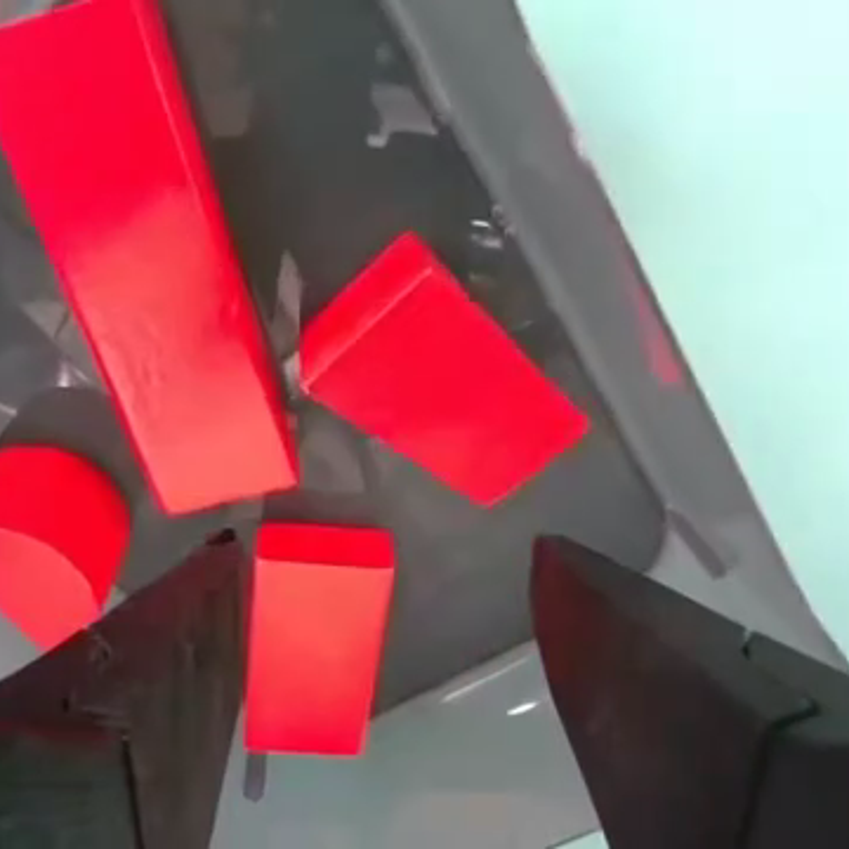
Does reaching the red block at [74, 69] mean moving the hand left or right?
left
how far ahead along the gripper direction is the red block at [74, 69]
approx. 3.6 centimetres
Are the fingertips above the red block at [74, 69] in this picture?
no
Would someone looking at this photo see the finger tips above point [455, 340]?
no
